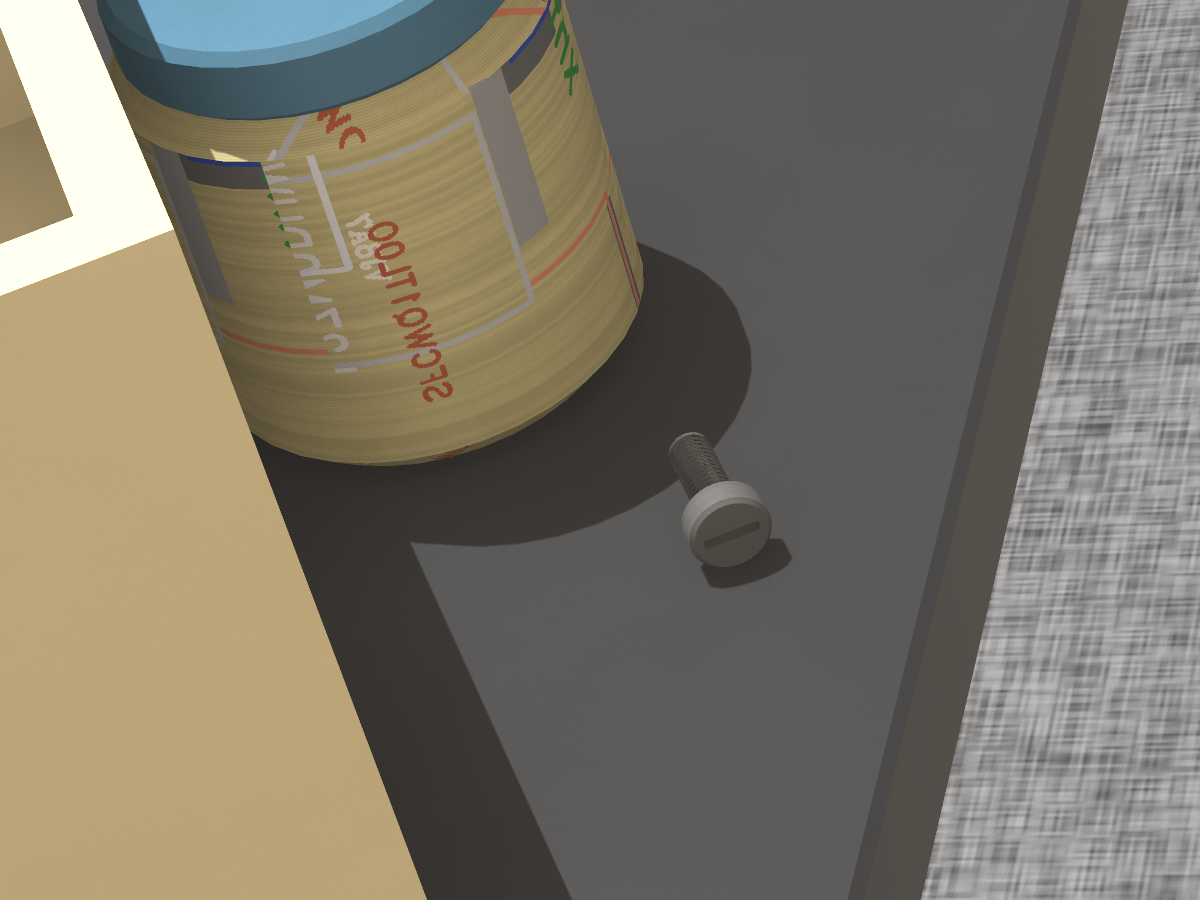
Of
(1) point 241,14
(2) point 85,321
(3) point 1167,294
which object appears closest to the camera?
(2) point 85,321

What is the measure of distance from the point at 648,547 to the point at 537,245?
0.194ft

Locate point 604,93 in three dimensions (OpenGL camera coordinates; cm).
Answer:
(0.1, 7.3, -91.8)

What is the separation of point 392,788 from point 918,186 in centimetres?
17.5

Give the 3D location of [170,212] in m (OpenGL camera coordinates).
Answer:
(-0.078, 0.043, -0.815)

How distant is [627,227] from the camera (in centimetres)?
84.7

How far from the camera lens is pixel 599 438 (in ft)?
2.726

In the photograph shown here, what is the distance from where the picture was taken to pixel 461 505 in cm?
82.6

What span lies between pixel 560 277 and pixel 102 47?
194mm

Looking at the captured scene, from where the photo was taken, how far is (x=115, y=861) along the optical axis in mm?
569

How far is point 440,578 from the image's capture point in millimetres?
811

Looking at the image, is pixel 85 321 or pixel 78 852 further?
pixel 78 852

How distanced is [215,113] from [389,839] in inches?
9.42

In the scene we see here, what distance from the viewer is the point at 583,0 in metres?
0.946

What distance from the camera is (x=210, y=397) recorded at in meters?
0.534

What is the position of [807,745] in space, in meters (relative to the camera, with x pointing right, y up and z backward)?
(0.035, -0.050, -0.754)

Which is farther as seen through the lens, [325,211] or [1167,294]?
[1167,294]

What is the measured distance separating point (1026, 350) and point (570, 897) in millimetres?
166

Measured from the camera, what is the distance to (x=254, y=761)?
56.7cm

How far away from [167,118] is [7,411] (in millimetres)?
279

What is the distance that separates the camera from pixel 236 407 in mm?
536

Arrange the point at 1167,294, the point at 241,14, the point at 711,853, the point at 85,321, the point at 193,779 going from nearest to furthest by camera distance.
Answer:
1. the point at 85,321
2. the point at 193,779
3. the point at 711,853
4. the point at 241,14
5. the point at 1167,294

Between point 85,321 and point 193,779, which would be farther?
point 193,779
